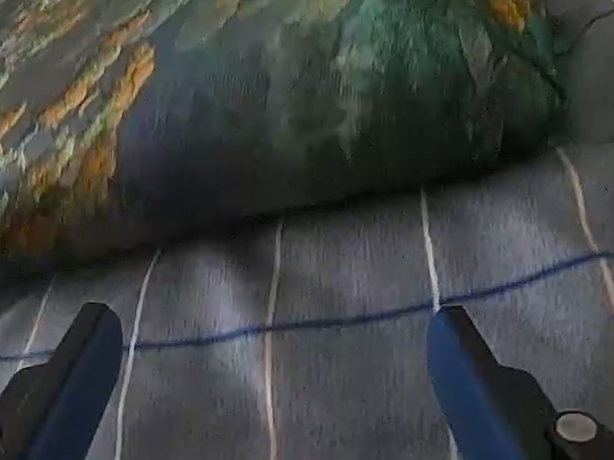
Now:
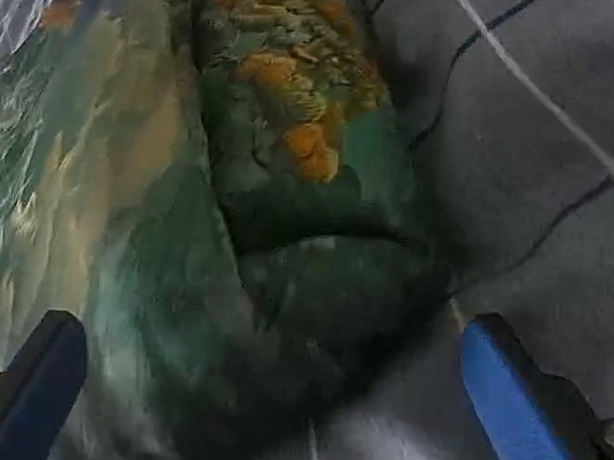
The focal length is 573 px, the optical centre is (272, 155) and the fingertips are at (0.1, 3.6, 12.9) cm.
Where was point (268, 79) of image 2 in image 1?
out of view
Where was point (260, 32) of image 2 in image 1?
out of view
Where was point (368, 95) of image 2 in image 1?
[541, 9]
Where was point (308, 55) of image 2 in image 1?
out of view
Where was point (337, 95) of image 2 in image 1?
out of view
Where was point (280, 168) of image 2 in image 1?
[484, 12]
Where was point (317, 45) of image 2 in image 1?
out of view
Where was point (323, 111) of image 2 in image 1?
out of view
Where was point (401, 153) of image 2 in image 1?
[551, 51]
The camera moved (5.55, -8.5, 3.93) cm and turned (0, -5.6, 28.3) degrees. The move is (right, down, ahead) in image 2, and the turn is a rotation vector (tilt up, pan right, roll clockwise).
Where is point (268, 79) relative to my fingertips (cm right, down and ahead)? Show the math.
Same point in image 1: out of view, so can't triangulate
Depth by eye ≈ 15.2 cm
Right of the camera = (x - centre x) · depth / focal length = (268 - 272) · 15.2 / 573 = -0.1 cm
Down from the camera = (y - centre y) · depth / focal length = (79 - 155) · 15.2 / 573 = -2.0 cm
From the fingertips = (right, down, depth) - fingertips = (-0.1, -2.0, 15.2) - (0.1, 3.6, 12.9) = (-0.2, -5.6, 2.3) cm
Between the fingers? no
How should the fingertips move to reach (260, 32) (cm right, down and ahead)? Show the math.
Same point in image 1: out of view, so can't triangulate
Depth by eye ≈ 16.3 cm
Right of the camera = (x - centre x) · depth / focal length = (260 - 272) · 16.3 / 573 = -0.3 cm
Down from the camera = (y - centre y) · depth / focal length = (32 - 155) · 16.3 / 573 = -3.5 cm
From the fingertips = (right, down, depth) - fingertips = (-0.3, -3.5, 16.3) - (0.1, 3.6, 12.9) = (-0.4, -7.1, 3.4) cm
Between the fingers? no
